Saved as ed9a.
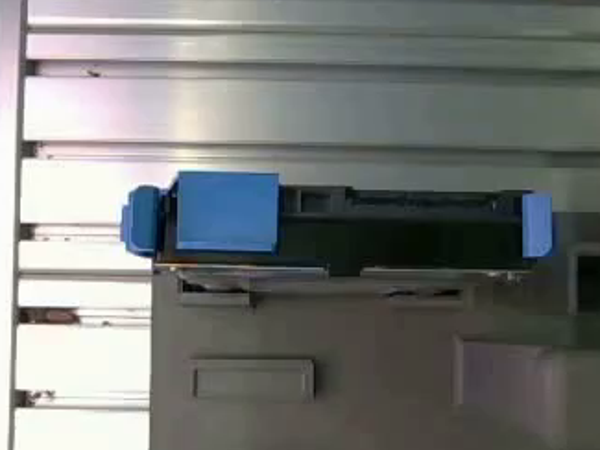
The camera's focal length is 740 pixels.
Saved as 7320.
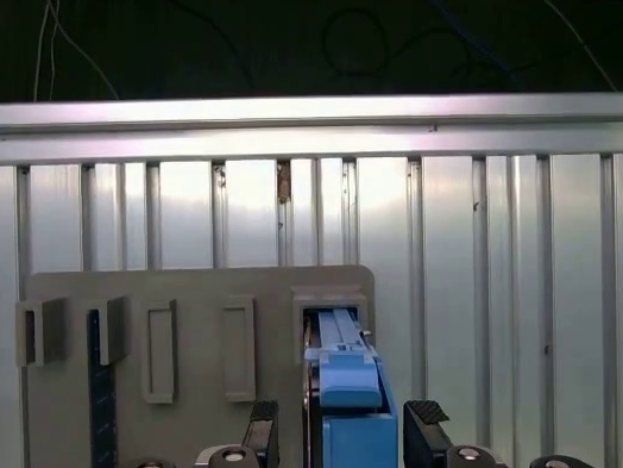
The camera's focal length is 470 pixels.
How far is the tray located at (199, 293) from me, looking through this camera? 27.7 centimetres
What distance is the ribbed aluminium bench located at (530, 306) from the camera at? 28.6 centimetres
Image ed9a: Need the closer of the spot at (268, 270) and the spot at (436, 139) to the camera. the spot at (268, 270)
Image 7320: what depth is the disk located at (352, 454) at 12.6 centimetres
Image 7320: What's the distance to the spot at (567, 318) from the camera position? 28.6 centimetres
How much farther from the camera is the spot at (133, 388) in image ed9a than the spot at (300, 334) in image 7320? 9.6 centimetres
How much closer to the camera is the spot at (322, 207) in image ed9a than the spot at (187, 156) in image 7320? 9.2 centimetres
